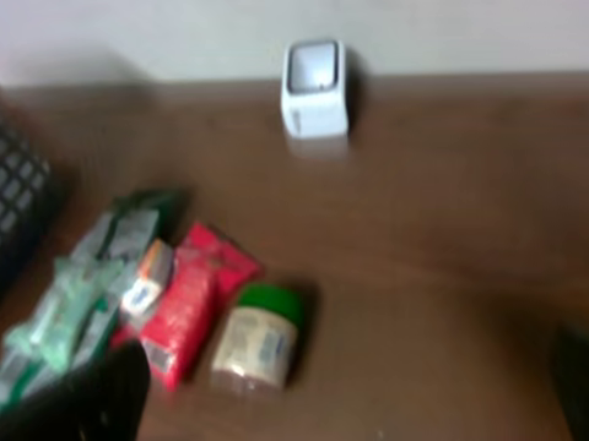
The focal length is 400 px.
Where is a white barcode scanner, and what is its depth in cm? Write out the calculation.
Pixel: (314, 60)
Opposite edges: (312, 42), (315, 137)
Span in pixels = sqrt((315 - 312)**2 + (137 - 42)**2) = 95 px
Real span ~ 13.0 cm
Depth = focal length * real span / span in pixels = 400 * 13.0 / 95 = 54.7 cm
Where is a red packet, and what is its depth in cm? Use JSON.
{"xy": [214, 267], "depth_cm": 42.3}
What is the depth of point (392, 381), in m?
0.364
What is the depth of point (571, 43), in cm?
50.2
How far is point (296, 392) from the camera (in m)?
0.375
